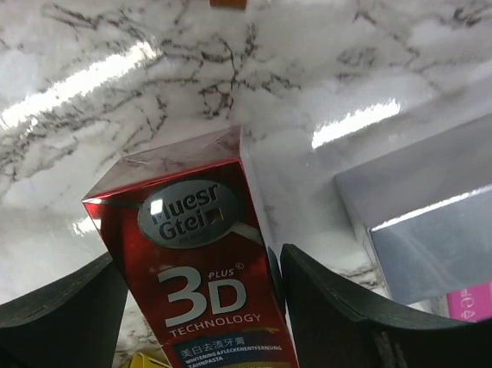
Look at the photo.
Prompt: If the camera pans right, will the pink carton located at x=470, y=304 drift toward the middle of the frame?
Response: Yes

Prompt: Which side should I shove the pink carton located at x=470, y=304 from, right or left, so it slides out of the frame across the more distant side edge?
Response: Right

